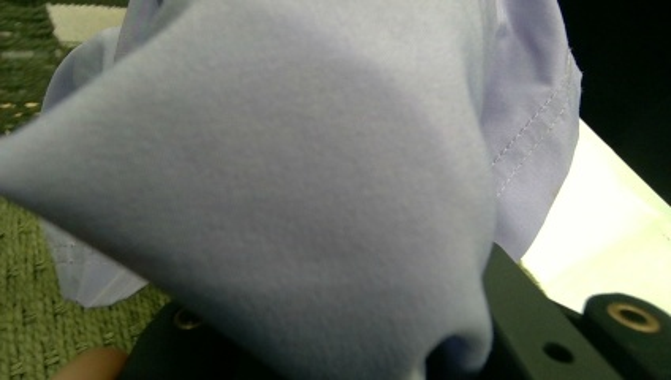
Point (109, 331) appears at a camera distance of 0.199 m.
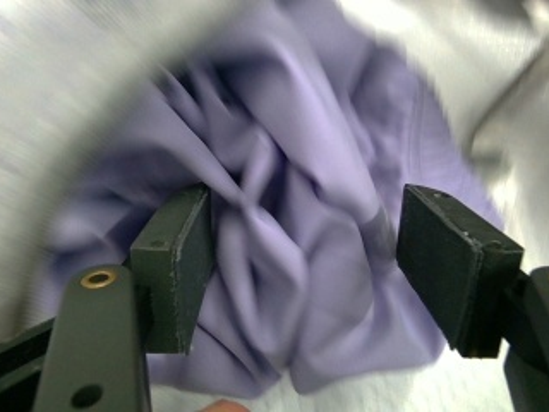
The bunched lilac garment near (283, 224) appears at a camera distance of 0.102 m.
